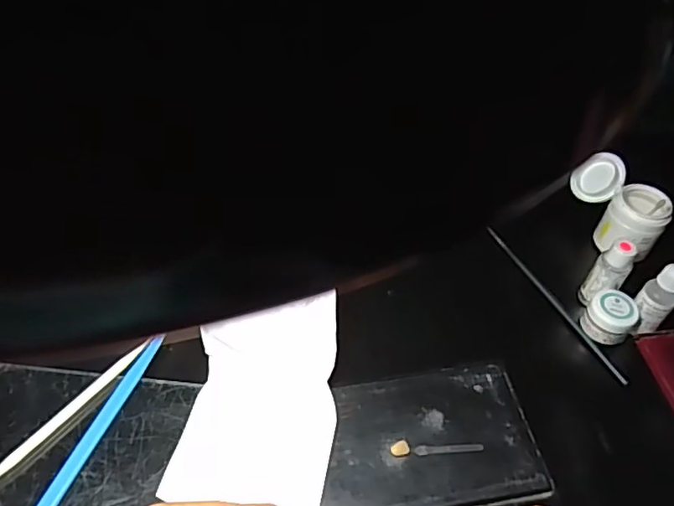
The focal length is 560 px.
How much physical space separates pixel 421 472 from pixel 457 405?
50 millimetres

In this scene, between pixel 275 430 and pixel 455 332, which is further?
pixel 455 332

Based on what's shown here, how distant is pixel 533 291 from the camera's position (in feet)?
1.426

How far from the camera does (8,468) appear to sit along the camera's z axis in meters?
0.324

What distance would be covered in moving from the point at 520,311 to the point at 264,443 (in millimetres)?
213

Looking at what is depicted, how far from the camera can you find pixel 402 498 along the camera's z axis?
0.317 m

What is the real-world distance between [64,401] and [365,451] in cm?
19.1

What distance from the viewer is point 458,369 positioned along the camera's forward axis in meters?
0.377

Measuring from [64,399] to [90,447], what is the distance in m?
0.039

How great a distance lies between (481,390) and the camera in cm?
36.4

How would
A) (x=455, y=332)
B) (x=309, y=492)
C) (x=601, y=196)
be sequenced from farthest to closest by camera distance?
(x=601, y=196) > (x=455, y=332) > (x=309, y=492)

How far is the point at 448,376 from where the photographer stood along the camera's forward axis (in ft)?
1.220

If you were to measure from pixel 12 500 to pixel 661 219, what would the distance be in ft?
1.563

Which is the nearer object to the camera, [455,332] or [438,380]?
[438,380]

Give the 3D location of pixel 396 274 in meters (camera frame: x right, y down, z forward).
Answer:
(0.046, 0.017, 0.435)

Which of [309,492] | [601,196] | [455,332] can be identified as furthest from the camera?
[601,196]

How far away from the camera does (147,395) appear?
0.361 metres

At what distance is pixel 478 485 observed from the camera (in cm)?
32.4

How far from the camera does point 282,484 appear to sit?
31.9 centimetres

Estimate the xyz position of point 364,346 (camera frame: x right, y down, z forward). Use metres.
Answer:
(0.019, 0.066, 0.397)

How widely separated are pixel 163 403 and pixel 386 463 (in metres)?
0.145

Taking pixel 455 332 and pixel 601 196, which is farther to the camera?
pixel 601 196

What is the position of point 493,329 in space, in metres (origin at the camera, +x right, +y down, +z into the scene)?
(0.115, 0.056, 0.413)
